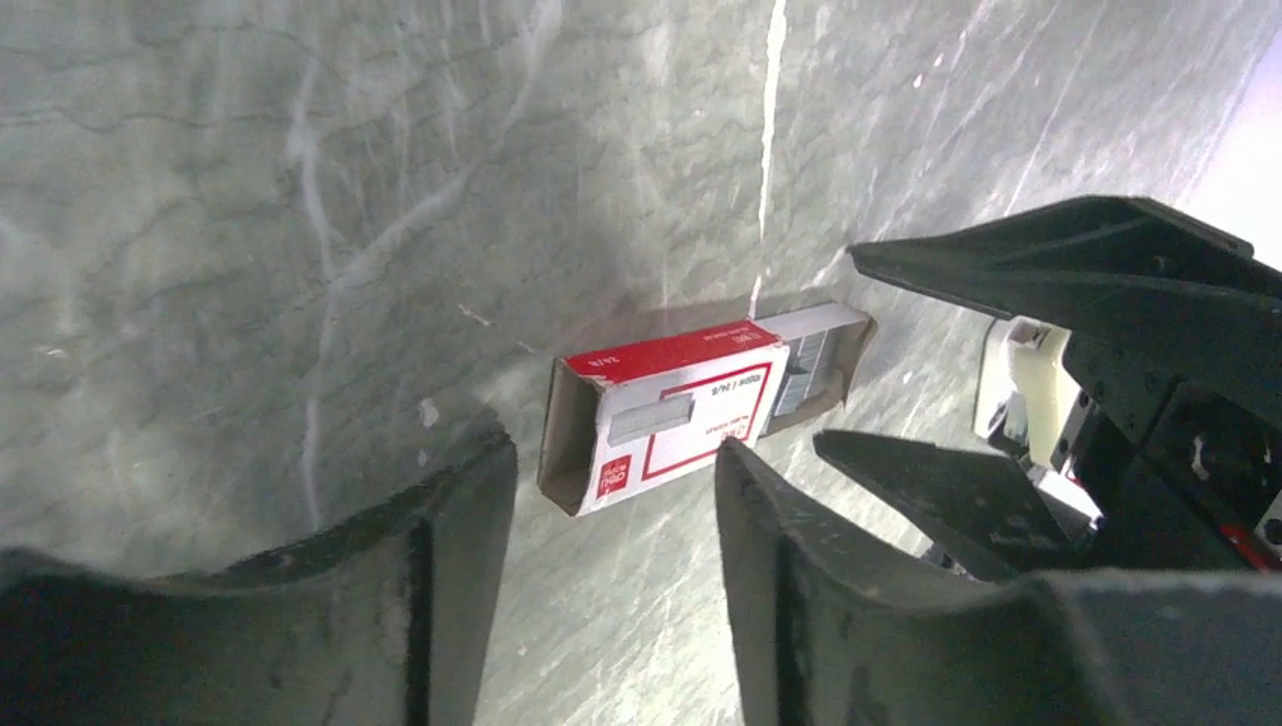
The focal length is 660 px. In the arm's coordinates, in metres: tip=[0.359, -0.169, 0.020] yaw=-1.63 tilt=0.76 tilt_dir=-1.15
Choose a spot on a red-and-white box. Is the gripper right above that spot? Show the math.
Red-and-white box: pixel (652, 397)
Spot straight below the gripper: (608, 440)
Error right in the picture ~ 0.014 m
Error up in the picture ~ 0.007 m
Picture right, in the arm's axes = (cos(yaw), sin(yaw)) = (cos(-1.63), sin(-1.63)) = (-0.059, -0.998)
Picture up, in the arm's axes = (-sin(yaw), cos(yaw)) = (0.998, -0.059)
Move = error right * picture right + error up * picture up = 0.014 * (-0.059, -0.998) + 0.007 * (0.998, -0.059) = (0.006, -0.014) m
Goal = tip + move = (0.359, -0.169) + (0.006, -0.014) = (0.365, -0.183) m
Length of the move = sqrt(0.006**2 + (-0.014)**2) = 0.015 m
Lined up (within 0.02 m)? 0.015 < 0.02, so yes
